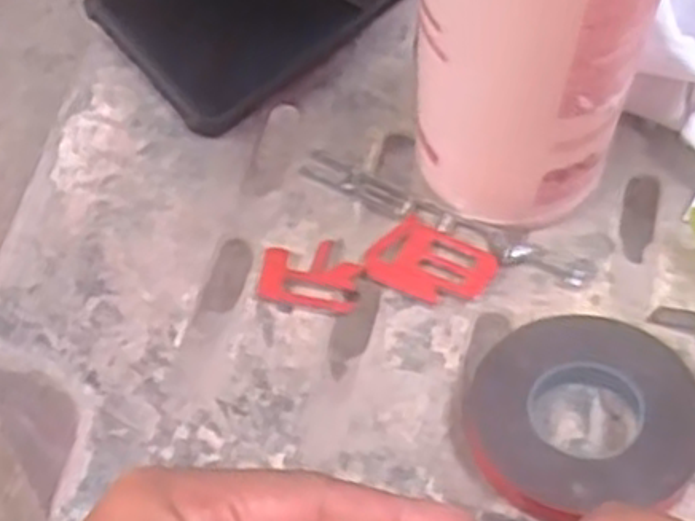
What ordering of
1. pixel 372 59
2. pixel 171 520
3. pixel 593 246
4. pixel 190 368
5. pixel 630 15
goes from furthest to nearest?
1. pixel 372 59
2. pixel 593 246
3. pixel 190 368
4. pixel 630 15
5. pixel 171 520

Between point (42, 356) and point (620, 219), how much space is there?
235 millimetres

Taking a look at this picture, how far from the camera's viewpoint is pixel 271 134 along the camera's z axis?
0.45m

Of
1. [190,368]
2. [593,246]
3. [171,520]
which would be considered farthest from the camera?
[593,246]

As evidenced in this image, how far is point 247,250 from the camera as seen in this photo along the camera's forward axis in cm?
42.4

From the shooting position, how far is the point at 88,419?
37.5cm

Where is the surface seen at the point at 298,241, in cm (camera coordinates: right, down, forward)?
(-1.9, -0.8, 42.7)

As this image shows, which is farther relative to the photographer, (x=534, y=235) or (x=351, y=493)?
(x=534, y=235)

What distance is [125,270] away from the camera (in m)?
0.40

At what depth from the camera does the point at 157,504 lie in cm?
26.4

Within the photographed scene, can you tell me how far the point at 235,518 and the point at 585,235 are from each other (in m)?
0.22

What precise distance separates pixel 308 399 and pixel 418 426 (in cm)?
4.1

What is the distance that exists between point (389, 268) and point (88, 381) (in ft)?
0.41

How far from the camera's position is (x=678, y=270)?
1.389 ft

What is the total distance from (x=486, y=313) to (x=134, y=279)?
0.446 feet

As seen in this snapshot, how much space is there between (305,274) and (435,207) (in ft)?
0.21

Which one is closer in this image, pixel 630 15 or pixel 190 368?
pixel 630 15

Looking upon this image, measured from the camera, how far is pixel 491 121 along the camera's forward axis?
1.261 feet

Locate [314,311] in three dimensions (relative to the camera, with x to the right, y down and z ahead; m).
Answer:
(-0.013, 0.020, 0.411)

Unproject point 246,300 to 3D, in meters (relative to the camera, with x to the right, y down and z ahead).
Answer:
(-0.039, 0.015, 0.410)

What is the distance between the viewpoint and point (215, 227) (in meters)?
0.42

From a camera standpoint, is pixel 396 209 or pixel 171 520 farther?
pixel 396 209

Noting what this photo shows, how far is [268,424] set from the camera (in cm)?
38.2
